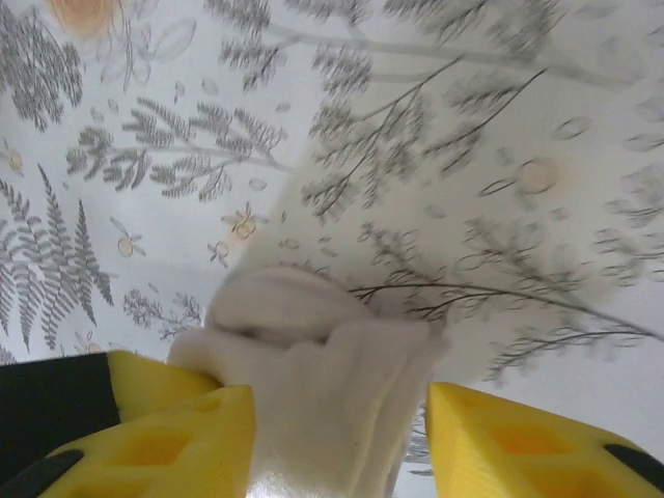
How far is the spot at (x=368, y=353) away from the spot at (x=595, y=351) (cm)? 6 cm
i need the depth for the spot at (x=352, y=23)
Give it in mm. 115 mm
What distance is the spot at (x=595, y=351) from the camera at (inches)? 4 in
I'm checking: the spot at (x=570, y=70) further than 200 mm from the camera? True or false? false
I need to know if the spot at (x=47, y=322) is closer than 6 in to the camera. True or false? false
